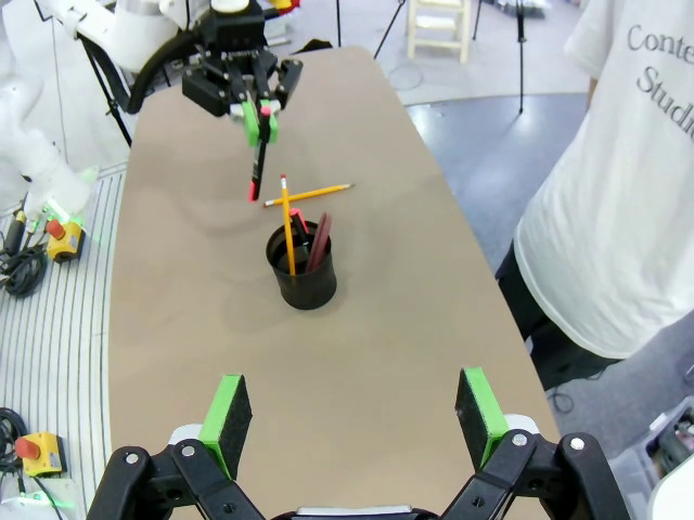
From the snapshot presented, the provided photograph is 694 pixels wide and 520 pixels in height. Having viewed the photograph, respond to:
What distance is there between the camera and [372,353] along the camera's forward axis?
0.511 meters

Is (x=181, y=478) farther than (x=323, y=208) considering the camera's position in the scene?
No

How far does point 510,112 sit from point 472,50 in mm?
834

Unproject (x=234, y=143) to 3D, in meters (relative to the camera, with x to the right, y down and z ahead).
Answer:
(-0.226, -0.254, 0.740)

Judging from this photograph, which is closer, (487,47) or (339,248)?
(339,248)

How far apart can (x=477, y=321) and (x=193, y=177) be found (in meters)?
0.563

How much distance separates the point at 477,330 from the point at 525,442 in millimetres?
450

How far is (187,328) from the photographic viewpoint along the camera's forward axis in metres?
0.540

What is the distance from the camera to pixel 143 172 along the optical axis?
0.718 meters

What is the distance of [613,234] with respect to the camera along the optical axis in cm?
43.9

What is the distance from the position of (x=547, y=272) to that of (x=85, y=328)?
0.889 meters

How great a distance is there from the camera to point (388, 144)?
71.5cm

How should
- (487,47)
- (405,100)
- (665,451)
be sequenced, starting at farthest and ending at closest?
(487,47) > (405,100) > (665,451)

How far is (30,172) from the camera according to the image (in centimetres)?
69.1

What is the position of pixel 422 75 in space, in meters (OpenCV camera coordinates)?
(0.510, -1.332, 2.430)

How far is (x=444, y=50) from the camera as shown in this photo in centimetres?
262.0

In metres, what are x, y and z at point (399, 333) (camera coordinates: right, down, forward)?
(0.070, 0.084, 0.525)

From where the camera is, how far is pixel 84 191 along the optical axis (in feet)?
2.773

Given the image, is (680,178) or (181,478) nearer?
(181,478)

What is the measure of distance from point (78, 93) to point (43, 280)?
1.180 m

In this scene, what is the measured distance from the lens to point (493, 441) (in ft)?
0.319

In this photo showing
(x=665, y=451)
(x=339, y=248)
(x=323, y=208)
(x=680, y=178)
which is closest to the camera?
(x=680, y=178)

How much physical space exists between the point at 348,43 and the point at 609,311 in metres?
2.759
